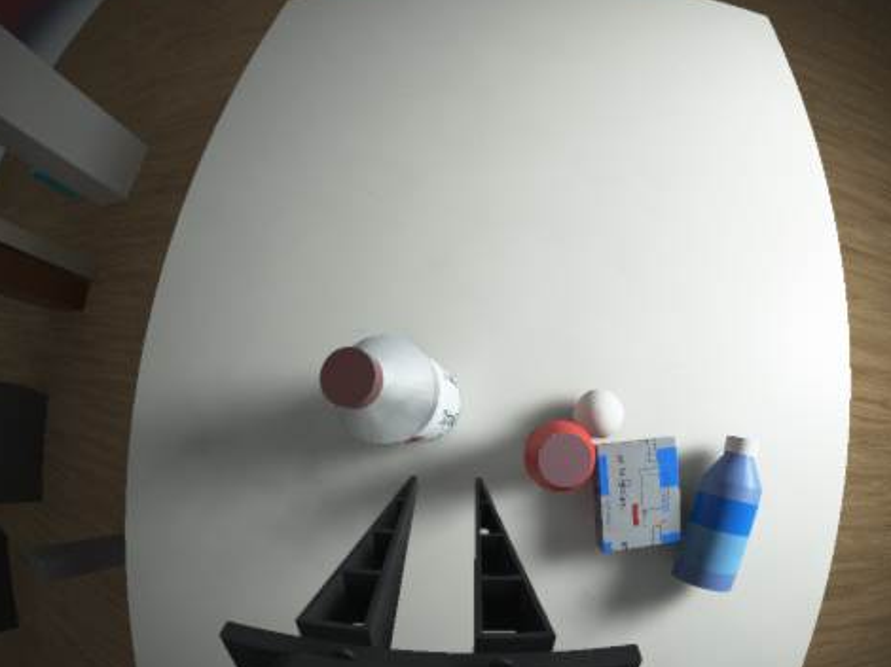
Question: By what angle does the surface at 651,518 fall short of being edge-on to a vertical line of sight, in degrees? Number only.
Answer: 90

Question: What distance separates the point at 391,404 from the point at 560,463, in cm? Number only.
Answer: 9.7

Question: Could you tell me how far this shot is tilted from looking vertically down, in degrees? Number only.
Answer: 17

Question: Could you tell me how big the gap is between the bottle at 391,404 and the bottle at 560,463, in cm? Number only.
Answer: 6.0

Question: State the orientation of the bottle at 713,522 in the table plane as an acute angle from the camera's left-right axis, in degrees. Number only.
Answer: 73

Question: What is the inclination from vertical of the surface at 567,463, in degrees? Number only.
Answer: 90

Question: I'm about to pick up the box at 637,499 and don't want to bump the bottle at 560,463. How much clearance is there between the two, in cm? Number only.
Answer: 1.0

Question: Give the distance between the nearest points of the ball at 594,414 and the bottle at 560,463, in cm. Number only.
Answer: 0.5

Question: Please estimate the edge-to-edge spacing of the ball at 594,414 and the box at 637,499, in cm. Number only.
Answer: 0.5

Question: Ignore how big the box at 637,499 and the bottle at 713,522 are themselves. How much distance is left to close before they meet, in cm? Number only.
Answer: 0.6

